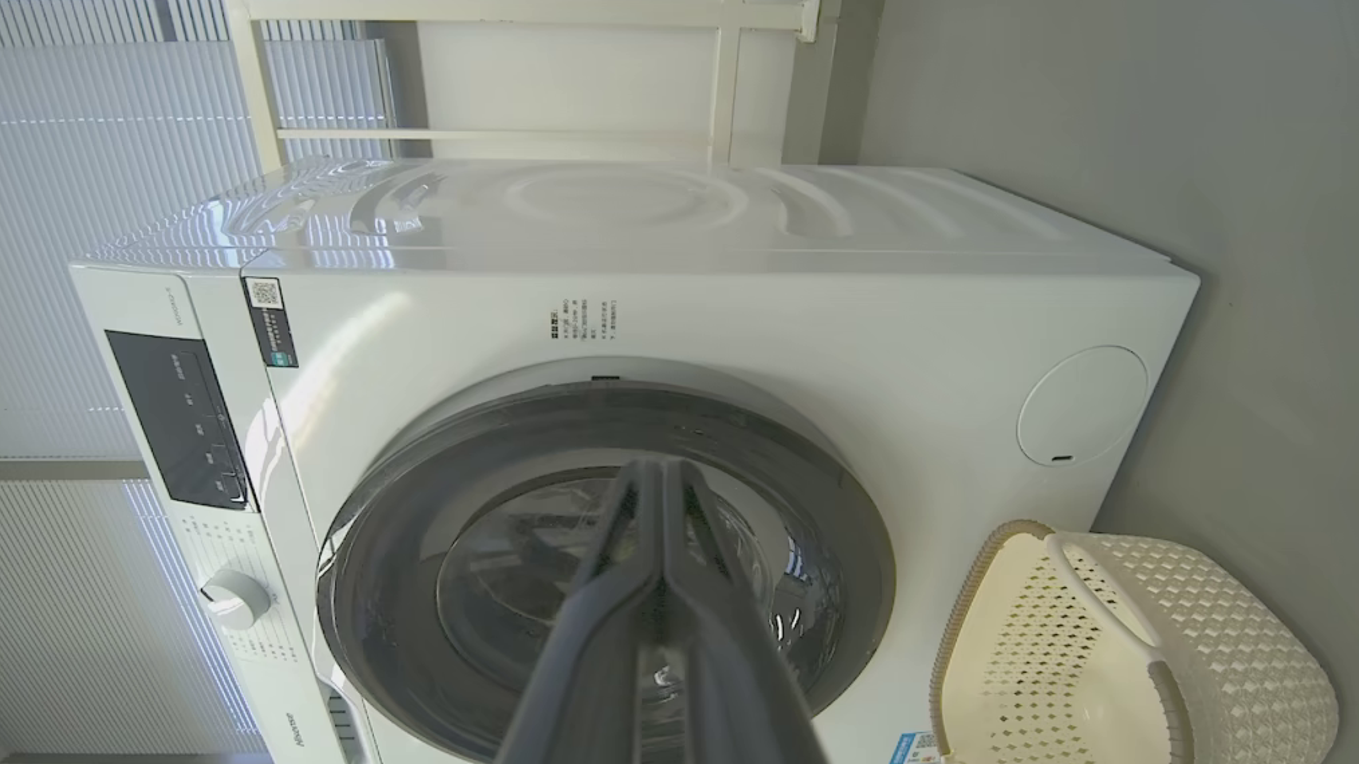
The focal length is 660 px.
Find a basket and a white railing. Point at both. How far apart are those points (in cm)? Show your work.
Basket: at (1133, 694), depth: about 53.3 cm
White railing: at (723, 14), depth: about 95.2 cm
Difference across the image: about 83.9 cm
Depth difference = 95.2 - 53.3 = 41.9 cm
Straight-line distance = sqrt(difference across the image^2 + depth difference^2) = sqrt(83.9^2 + 41.9^2) = 93.8 cm
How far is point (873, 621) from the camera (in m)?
0.515
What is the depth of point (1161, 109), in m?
0.476
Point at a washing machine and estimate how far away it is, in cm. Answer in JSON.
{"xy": [412, 339], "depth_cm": 44.2}
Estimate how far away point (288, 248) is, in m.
0.462
